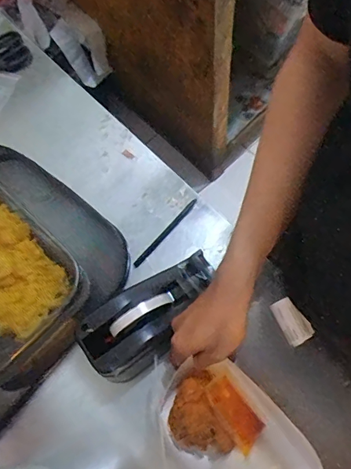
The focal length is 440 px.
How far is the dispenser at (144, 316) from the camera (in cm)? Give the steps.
Edges: (87, 360), (214, 271)
Physical span ≈ 19.6 cm
Span in the image = √((214 - 87)² + (360 - 271)²) = 155 px
Distance from the camera = focal length · physical span / span in the image = 440 · 19.6 / 155 = 55.6 cm
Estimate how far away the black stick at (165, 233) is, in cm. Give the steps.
Edges: (197, 199), (134, 267)
Physical span ≈ 13.9 cm
Span in the image = √((197 - 134)² + (267 - 199)²) = 93 px
Distance from the camera = focal length · physical span / span in the image = 440 · 13.9 / 93 = 65.8 cm
